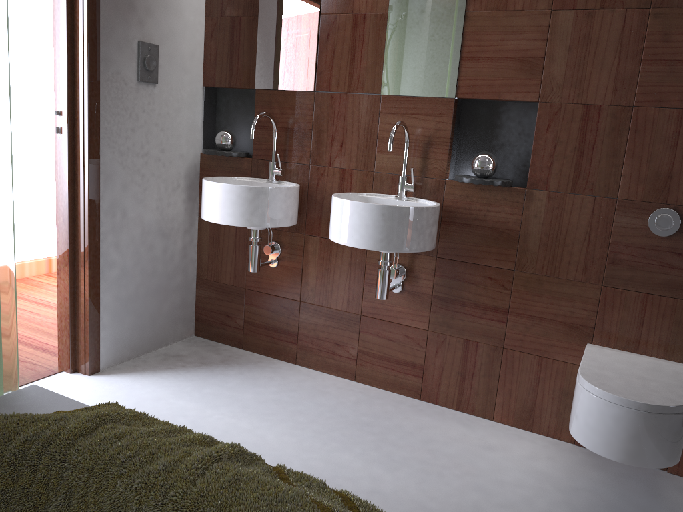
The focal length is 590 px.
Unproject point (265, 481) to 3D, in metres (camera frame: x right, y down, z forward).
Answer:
(-0.13, 0.39, 1.01)

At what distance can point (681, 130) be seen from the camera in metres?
1.97

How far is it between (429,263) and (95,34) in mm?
1595

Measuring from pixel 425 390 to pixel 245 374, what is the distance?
81cm

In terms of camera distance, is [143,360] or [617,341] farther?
[143,360]

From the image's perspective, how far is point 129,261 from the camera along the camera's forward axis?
2.63 metres

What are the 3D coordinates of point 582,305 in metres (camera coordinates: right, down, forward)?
(0.89, 0.18, 2.19)

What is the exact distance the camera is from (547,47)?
213cm

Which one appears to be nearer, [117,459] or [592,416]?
[117,459]

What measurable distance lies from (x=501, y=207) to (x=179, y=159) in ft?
4.94

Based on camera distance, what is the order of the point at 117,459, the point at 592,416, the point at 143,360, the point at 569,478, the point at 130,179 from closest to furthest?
1. the point at 117,459
2. the point at 592,416
3. the point at 569,478
4. the point at 130,179
5. the point at 143,360

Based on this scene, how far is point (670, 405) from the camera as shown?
5.36ft

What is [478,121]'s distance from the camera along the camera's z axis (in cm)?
239

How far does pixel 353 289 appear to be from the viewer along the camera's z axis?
8.64 ft

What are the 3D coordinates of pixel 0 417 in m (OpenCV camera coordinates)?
(-0.65, 0.31, 1.13)

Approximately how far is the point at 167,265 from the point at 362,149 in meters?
1.10

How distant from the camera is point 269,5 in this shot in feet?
8.60

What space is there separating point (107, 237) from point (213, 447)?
1657 mm

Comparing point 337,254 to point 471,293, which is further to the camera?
point 337,254

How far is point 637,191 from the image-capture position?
206 centimetres

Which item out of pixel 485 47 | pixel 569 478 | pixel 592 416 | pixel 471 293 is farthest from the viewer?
pixel 471 293

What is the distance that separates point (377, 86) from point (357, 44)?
20cm

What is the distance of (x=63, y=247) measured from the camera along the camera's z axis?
8.02 ft
